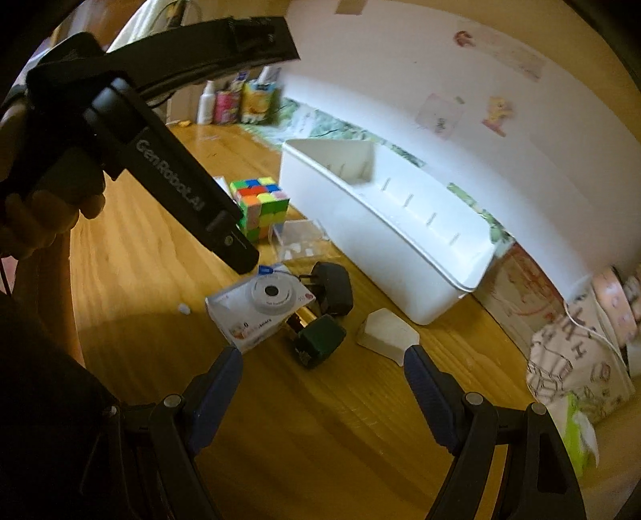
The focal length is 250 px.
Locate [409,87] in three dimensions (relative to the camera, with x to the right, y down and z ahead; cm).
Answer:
(16.0, -36.7, 33.6)

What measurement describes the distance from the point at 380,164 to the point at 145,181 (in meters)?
0.479

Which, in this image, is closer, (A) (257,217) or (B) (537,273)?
(A) (257,217)

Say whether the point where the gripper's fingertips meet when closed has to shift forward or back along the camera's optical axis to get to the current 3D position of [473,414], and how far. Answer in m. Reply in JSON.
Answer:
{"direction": "back", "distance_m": 0.067}

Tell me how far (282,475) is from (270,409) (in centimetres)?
5.5

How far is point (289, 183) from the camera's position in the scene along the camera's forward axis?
32.7 centimetres

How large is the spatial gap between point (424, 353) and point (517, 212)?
1.237ft

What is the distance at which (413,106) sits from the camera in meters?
0.353

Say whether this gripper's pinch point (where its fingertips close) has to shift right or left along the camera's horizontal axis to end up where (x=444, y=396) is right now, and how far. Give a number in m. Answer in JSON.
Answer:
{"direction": "right", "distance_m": 0.042}

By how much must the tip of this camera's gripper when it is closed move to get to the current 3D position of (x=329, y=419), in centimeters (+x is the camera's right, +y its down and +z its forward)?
(0.3, 7.7, 5.3)

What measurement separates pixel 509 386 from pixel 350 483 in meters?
0.262

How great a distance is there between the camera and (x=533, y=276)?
12.67 inches

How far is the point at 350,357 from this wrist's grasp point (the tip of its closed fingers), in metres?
0.106

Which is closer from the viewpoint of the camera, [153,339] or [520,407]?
[153,339]

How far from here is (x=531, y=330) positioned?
345 mm

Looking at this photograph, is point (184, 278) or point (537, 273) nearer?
point (184, 278)

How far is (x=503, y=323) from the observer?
334 millimetres

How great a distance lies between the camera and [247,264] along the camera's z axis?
0.143 m

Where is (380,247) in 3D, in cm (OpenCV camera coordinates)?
(6.0, -3.8, 26.0)

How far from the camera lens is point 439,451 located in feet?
0.592

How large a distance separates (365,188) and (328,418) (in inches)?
16.45

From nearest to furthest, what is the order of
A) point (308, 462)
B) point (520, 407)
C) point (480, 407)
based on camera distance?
point (480, 407), point (308, 462), point (520, 407)

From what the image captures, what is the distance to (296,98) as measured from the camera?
20.50 inches

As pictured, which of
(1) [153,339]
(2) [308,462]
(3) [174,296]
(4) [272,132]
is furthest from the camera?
(4) [272,132]

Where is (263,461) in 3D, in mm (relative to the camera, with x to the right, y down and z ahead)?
(-46, 134, 146)

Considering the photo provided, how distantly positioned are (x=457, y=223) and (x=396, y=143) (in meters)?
0.194

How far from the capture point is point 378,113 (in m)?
0.407
